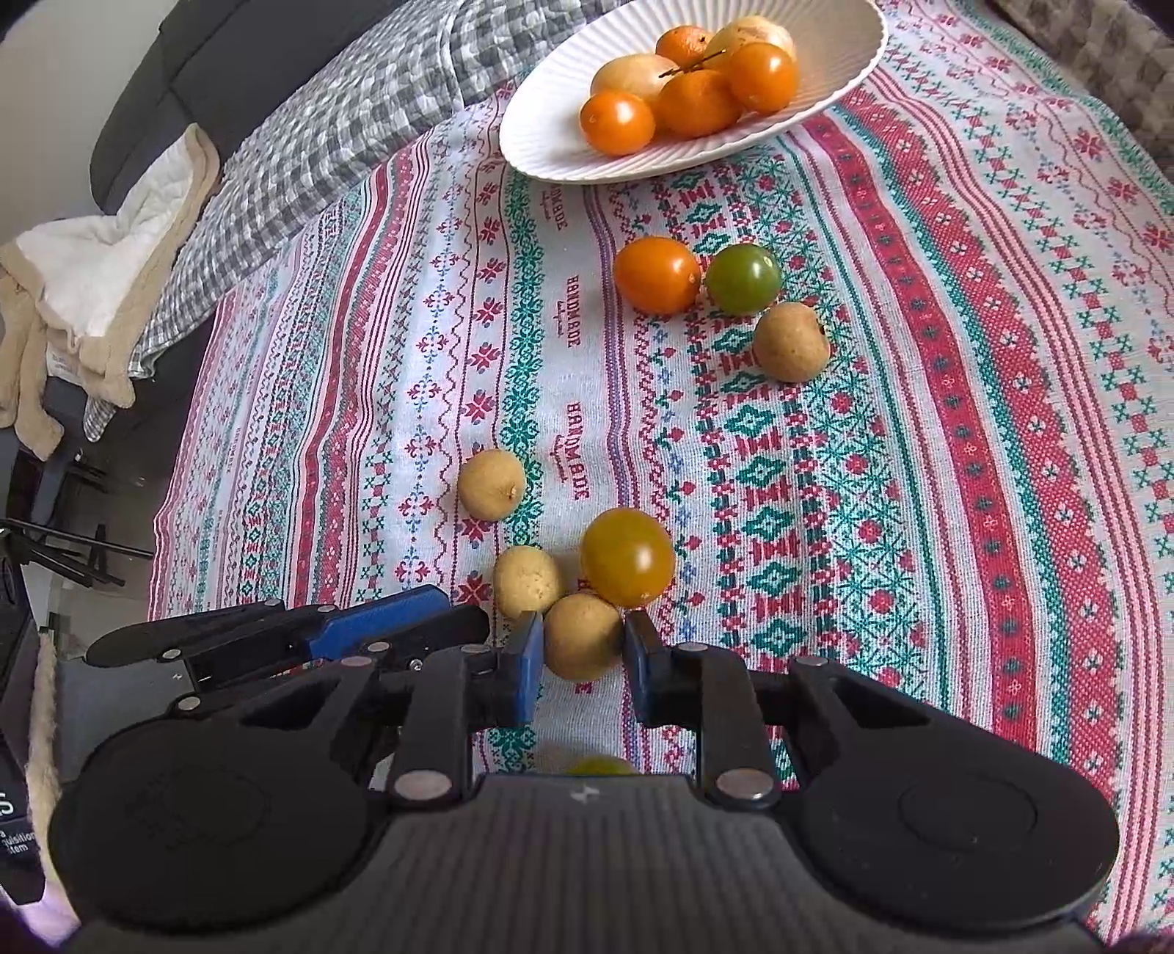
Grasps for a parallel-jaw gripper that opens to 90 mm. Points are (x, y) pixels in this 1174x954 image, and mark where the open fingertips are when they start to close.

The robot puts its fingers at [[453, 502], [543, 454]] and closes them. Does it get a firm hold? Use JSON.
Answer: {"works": true}

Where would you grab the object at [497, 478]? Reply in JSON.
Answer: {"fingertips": [[470, 545], [526, 431]]}

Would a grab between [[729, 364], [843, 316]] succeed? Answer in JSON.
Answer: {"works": true}

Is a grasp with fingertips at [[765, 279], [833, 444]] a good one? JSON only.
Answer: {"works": false, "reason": "blocked"}

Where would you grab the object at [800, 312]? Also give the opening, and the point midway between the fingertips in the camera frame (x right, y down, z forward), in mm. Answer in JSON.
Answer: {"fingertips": [[728, 373], [858, 336]], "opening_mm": 46, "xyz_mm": [69, -47, 165]}

